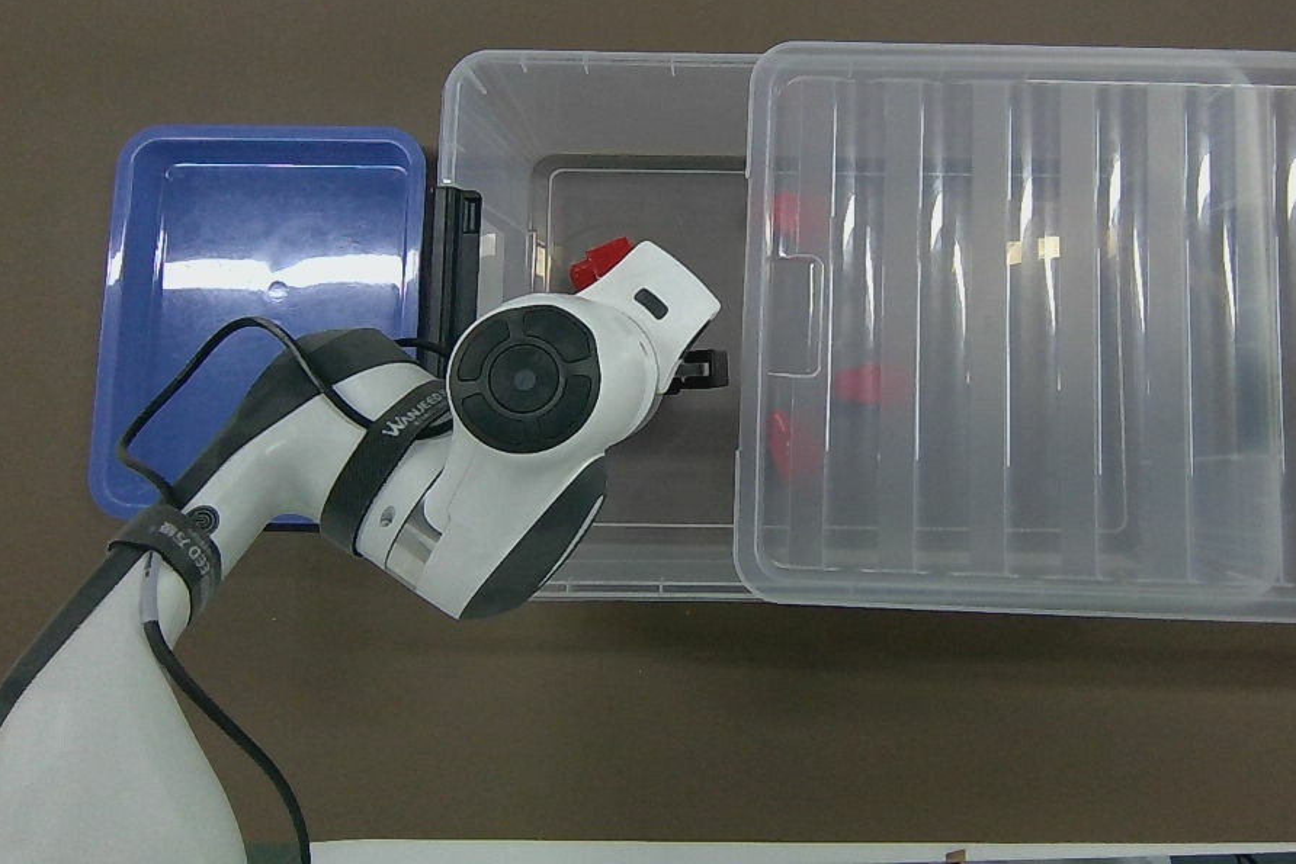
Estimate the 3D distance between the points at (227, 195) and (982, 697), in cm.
77.7
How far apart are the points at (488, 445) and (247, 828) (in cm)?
57.4
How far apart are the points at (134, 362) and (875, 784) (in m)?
0.71
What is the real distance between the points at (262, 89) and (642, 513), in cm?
50.4
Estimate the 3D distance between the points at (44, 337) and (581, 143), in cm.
49.2
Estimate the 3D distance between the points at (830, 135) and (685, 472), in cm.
31.4
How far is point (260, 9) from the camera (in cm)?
88.9
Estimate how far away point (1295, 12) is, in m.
0.89
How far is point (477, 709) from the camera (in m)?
0.82
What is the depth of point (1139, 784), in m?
0.81
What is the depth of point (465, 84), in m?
0.71
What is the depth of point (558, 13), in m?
0.89
